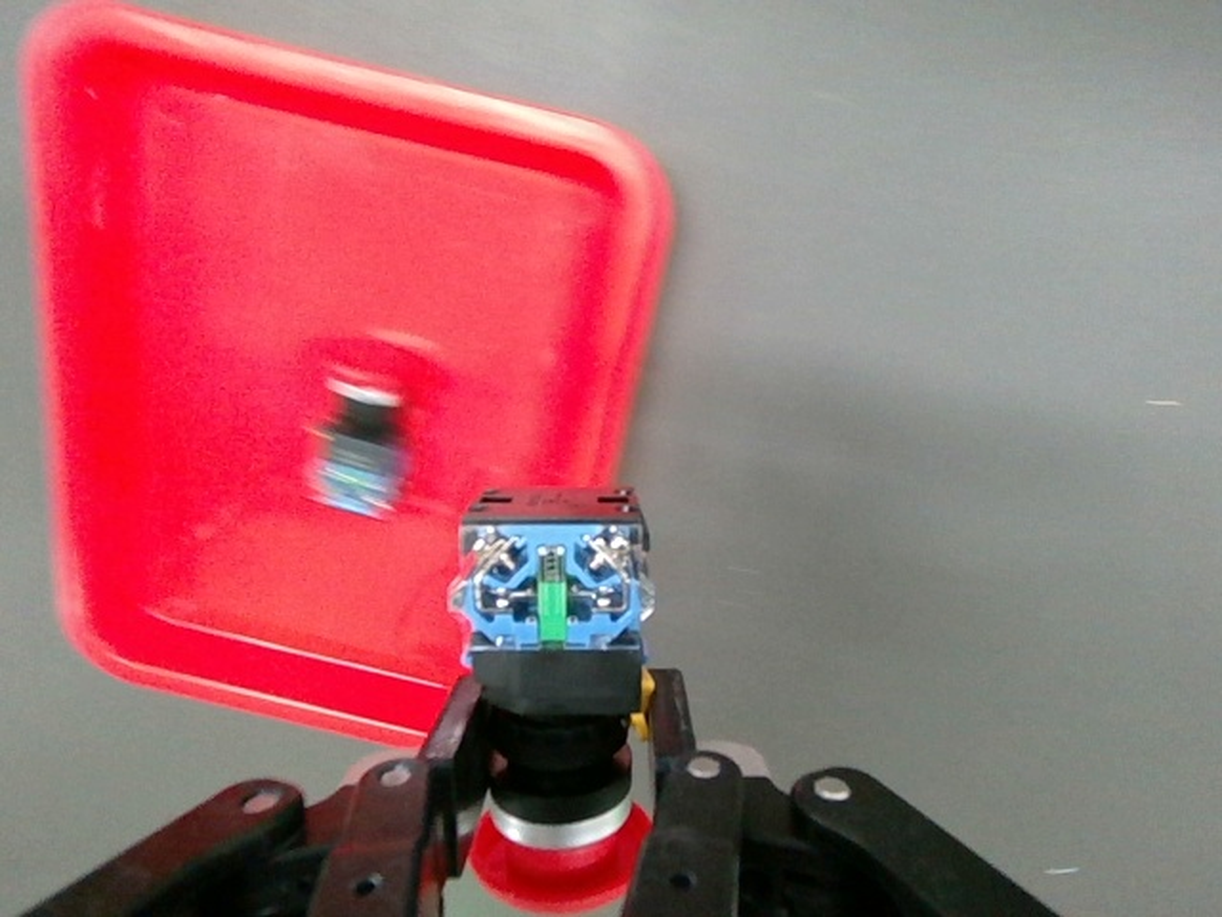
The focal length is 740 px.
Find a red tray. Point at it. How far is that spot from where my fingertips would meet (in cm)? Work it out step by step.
Where the fingertips would meet: at (570, 746), depth ≈ 16.4 cm
Red tray: at (270, 220), depth ≈ 33.9 cm
Ahead = object depth − fingertip depth = 33.9 − 16.4 = 17.5 cm
Right of the fingertips ≈ -15.0 cm
Down from the fingertips ≈ -17.6 cm
Distance = √(ahead² + right² + down²) = √(17.5² + (-15.0)² + (-17.6)²) = 29.0 cm
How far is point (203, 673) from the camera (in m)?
0.413
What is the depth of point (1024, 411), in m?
0.346
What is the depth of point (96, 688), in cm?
45.2
